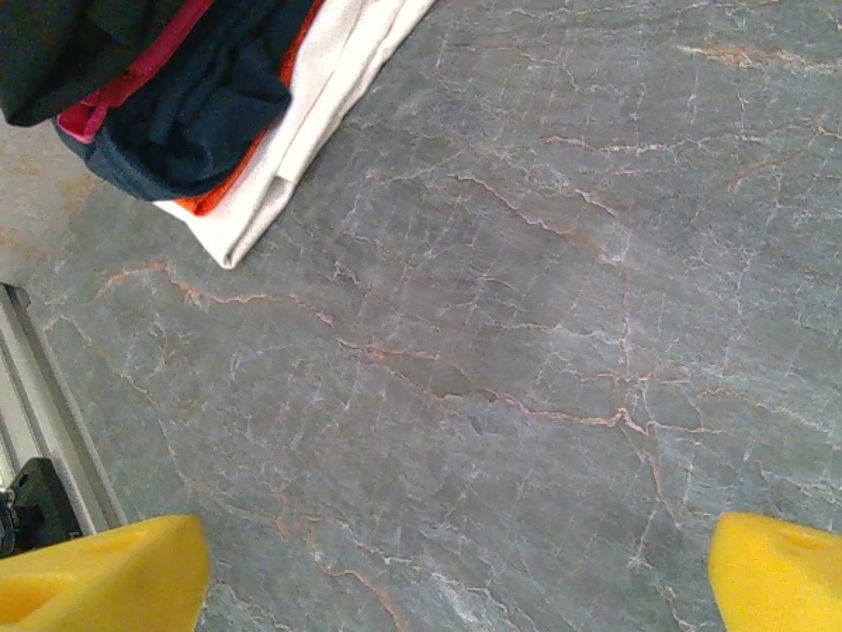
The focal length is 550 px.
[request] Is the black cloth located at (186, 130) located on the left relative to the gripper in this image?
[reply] Yes.
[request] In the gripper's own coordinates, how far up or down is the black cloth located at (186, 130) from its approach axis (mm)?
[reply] up: 42
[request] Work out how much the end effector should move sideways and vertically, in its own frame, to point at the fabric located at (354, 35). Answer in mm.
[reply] left: 60 / up: 89
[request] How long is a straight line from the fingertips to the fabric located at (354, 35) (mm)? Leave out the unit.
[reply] 315
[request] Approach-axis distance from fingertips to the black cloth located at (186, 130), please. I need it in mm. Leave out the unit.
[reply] 249
